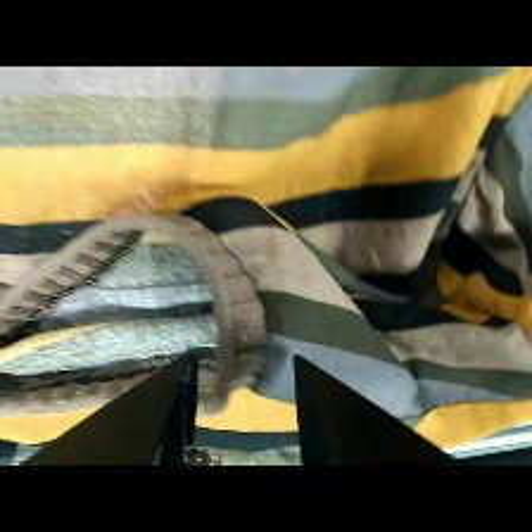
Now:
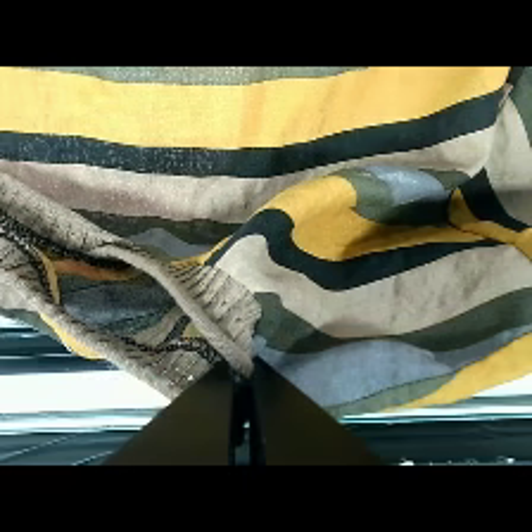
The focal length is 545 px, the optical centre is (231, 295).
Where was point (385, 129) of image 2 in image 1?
[341, 195]
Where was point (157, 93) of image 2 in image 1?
[46, 156]
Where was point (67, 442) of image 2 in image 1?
out of view
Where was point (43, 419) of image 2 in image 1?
out of view
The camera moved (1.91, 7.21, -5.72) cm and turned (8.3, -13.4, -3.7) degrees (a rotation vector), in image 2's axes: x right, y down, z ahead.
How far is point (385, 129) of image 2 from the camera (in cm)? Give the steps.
In image 1: (341, 195)
Lens distortion: small
Corrected for the turn = (341, 195) rotated by (-8.3, 13.4, 3.7) degrees = (484, 283)
Disparity in y = 283 - 129 = 154 px
Pixels from centre = 283 - 295 = -12 px
Depth = (focal length * move down - pixels from centre * move ahead) / disparity = (545 * 7.21 - (-12) * (-5.72)) / 154 = (3929.45 - 68.64) / 154 = 3860.81 / 154 = 25.1 cm
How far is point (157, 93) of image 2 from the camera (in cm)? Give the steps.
In image 1: (46, 156)
Lens distortion: small
Corrected for the turn = (46, 156) rotated by (-8.3, 13.4, 3.7) degrees = (189, 236)
Disparity in y = 236 - 93 = 143 px
Pixels from centre = 236 - 295 = -59 px
Depth = (focal length * move down - pixels from centre * move ahead) / disparity = (545 * 7.21 - (-59) * (-5.72)) / 143 = (3929.45 - 337.48) / 143 = 3591.97 / 143 = 25.1 cm
